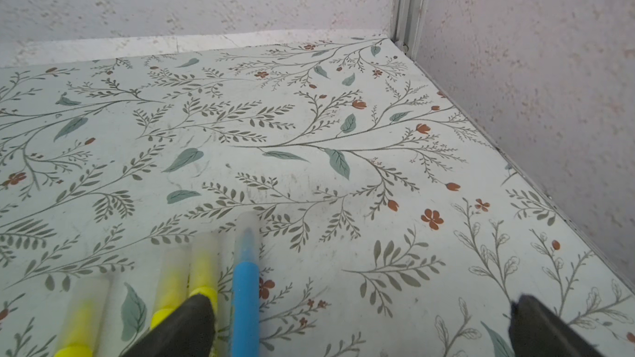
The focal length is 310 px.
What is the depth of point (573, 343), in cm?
7.3
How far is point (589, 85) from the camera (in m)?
0.275
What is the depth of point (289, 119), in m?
0.317
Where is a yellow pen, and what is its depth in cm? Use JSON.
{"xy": [75, 345], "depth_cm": 15.4}
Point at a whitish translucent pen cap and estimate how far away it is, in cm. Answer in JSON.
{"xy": [248, 241], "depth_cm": 20.0}
